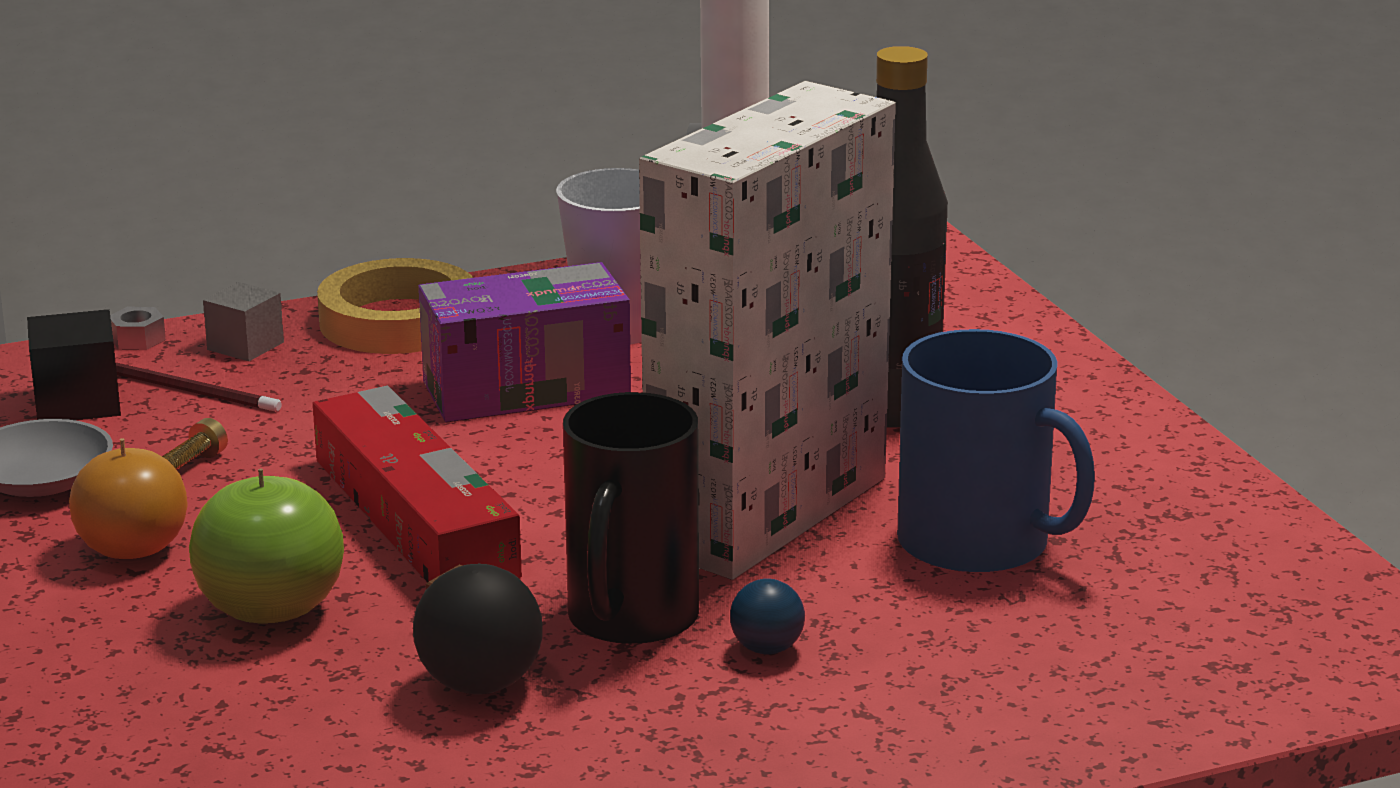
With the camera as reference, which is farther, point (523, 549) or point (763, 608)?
point (523, 549)

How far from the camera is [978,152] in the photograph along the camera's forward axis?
4226 millimetres

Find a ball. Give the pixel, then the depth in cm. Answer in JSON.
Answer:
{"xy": [767, 616], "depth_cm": 145.6}

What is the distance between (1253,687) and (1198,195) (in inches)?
105.77

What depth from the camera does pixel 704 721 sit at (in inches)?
55.87

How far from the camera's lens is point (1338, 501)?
319.1 centimetres

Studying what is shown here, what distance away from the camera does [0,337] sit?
3094mm

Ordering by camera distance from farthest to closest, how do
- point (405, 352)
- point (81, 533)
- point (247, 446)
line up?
point (405, 352) > point (247, 446) > point (81, 533)

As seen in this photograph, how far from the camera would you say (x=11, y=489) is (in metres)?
1.62

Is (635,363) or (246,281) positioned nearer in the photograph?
(635,363)

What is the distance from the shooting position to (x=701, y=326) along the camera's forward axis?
1.50 metres

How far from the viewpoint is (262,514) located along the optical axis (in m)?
1.47

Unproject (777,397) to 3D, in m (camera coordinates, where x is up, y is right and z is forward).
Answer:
(-0.002, 0.043, 1.540)

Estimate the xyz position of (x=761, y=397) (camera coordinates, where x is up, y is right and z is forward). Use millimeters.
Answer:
(-2, 34, 1527)

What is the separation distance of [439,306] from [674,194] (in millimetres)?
295

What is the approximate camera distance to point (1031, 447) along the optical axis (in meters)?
1.54

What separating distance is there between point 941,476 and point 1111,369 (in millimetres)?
299

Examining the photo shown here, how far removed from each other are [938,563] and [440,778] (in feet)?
1.10
